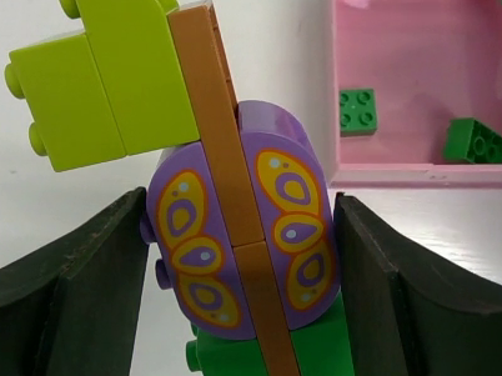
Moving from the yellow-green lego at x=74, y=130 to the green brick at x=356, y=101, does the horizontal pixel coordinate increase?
yes
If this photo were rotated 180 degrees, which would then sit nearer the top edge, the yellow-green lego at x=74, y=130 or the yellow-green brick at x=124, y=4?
the yellow-green lego
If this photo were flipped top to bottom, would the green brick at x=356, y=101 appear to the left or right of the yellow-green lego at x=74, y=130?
right
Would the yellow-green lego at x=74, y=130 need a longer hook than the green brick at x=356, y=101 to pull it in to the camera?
no
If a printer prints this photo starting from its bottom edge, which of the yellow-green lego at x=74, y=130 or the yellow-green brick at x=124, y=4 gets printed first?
the yellow-green lego
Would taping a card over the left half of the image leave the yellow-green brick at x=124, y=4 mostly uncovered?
no
